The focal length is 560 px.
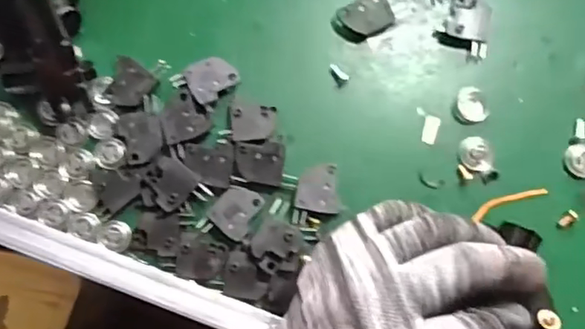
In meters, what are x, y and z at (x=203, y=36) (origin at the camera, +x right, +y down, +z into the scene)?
(-0.052, -0.075, 0.324)

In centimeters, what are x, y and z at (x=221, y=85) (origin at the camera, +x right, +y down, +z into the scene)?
(-4.0, -4.5, 31.3)

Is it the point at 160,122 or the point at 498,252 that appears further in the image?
the point at 160,122

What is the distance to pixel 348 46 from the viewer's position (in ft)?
1.079

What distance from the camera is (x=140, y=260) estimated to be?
311 millimetres

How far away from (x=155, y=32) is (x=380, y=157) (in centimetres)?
15.0

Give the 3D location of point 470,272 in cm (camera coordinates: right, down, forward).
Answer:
(6.8, 4.2, 22.0)

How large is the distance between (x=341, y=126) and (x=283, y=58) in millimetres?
52

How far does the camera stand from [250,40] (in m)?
0.324

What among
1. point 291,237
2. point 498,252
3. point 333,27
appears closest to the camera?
point 498,252

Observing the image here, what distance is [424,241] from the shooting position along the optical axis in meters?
0.237

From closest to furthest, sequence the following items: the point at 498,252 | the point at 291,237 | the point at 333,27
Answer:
the point at 498,252 → the point at 291,237 → the point at 333,27

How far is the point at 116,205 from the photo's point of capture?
308 millimetres

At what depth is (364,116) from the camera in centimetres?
32.8

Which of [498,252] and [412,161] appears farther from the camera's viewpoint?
[412,161]

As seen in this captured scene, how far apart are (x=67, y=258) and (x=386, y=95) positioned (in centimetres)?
20.4

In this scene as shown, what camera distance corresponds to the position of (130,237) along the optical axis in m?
0.310

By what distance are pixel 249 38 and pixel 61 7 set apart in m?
0.105

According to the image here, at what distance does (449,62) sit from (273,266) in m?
0.153

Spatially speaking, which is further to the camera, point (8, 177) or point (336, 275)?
point (8, 177)

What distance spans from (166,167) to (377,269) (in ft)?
0.434

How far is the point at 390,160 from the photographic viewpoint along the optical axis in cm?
32.5

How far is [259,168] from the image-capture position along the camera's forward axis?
0.310m
